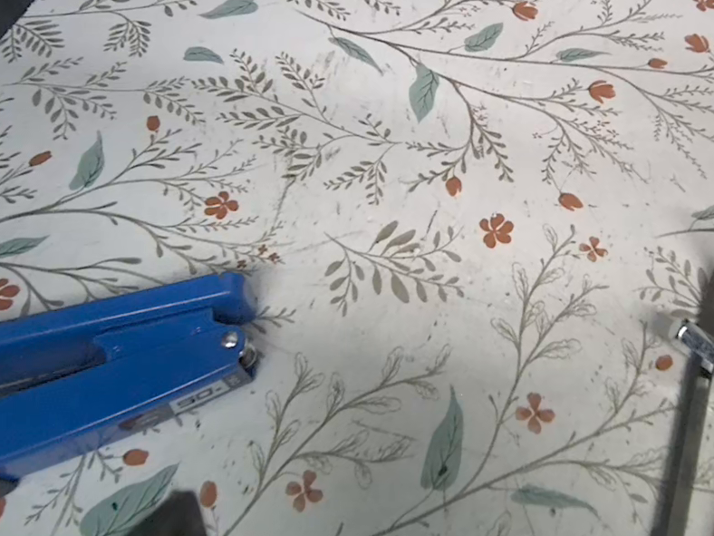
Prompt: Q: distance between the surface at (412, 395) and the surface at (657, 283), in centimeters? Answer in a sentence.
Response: The surface at (412, 395) and the surface at (657, 283) sit about 11.6cm from each other.

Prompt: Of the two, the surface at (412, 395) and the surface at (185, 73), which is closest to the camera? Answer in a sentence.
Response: Depth-wise, of the surface at (412, 395) and the surface at (185, 73), the nearer is the surface at (412, 395).

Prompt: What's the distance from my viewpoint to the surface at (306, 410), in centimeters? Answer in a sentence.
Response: The surface at (306, 410) is at a depth of 25.6cm.

